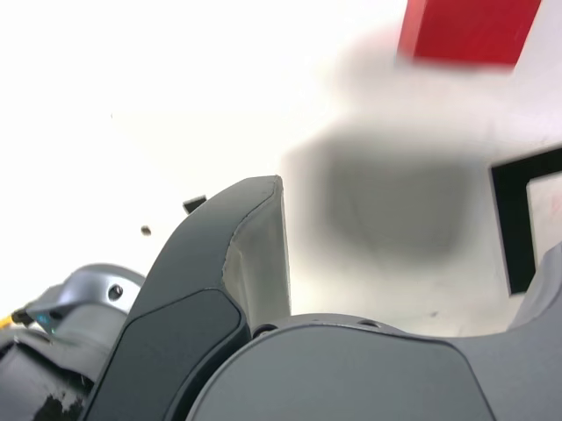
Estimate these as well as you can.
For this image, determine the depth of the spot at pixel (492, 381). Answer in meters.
0.051
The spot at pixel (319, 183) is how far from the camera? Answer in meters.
0.218
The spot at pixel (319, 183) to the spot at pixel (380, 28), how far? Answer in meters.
0.092
